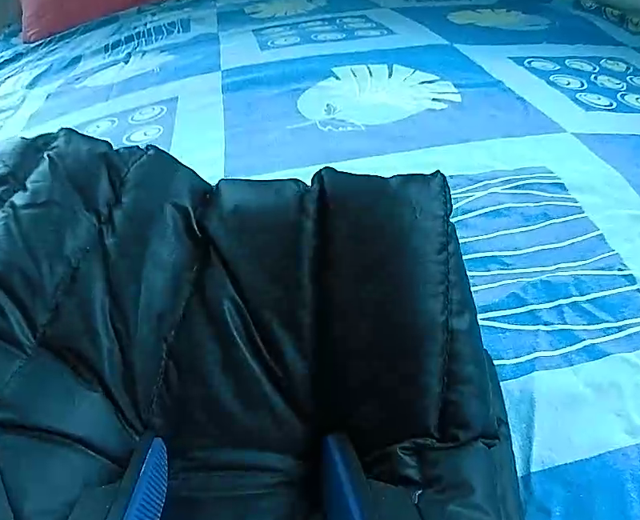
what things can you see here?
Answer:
black padded garment, patterned bedding, reddish cushion, gripper fingers
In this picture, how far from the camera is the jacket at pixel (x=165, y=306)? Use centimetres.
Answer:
11.9
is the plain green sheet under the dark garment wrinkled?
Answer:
the sheet isn't plain green, it's blue and white with a pattern of shells and lines.
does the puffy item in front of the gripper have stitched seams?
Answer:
yes, you can see stitched seams running along it.
